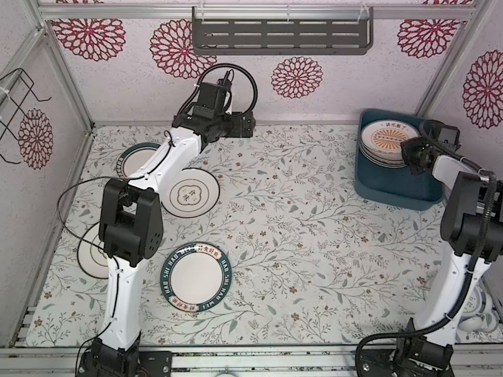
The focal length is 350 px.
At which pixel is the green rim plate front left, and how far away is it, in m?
(195, 287), 0.868 m
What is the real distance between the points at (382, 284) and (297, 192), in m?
0.337
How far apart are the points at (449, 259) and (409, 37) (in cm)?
70.4
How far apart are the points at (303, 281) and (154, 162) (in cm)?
51.3
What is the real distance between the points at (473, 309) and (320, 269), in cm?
34.8
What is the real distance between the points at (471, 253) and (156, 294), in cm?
68.3
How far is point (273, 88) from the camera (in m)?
1.194
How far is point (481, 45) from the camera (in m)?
0.972
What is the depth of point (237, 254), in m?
0.931
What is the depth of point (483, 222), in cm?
52.6
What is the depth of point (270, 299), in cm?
85.7
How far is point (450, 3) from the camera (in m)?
0.964
